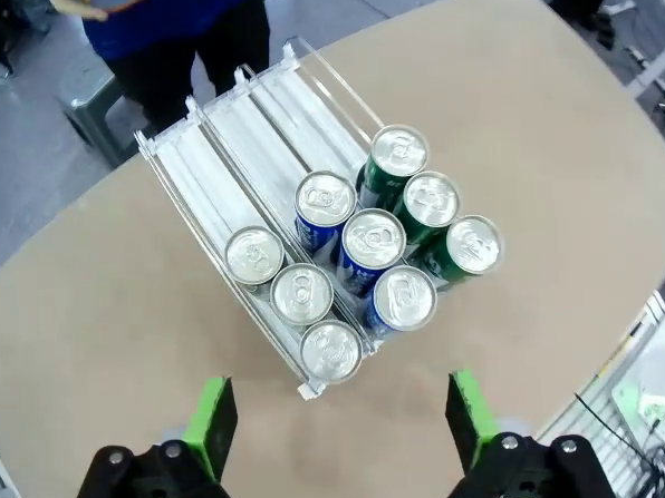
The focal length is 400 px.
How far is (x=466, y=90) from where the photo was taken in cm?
53.0

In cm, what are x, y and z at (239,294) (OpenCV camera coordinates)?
(-10.6, 5.2, 44.6)

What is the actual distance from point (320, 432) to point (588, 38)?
252.7cm

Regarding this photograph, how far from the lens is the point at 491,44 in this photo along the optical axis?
1.834 ft

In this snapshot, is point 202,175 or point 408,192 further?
point 202,175

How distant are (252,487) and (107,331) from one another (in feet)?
0.83

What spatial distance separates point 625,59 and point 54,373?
2.88 meters

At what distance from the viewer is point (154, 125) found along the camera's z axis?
2.778ft

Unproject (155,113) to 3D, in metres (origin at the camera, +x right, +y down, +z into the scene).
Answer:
(-0.388, -0.299, 0.789)

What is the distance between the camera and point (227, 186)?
0.47m

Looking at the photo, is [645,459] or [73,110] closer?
[645,459]

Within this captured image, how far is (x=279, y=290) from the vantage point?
32.7 centimetres

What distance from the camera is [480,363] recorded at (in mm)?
440

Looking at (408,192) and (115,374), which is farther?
(115,374)

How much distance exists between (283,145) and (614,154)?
0.52 m

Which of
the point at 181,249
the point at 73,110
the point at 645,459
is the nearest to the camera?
the point at 181,249

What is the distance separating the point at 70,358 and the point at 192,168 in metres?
0.29

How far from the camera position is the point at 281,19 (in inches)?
66.34

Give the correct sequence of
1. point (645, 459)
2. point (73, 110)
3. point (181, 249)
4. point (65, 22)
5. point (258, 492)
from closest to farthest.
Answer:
point (258, 492) < point (181, 249) < point (645, 459) < point (73, 110) < point (65, 22)

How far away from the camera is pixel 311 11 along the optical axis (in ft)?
5.65

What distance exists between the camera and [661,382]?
0.53m

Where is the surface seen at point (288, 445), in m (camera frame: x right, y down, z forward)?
(-0.050, 0.218, 0.410)

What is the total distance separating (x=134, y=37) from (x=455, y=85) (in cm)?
51.4
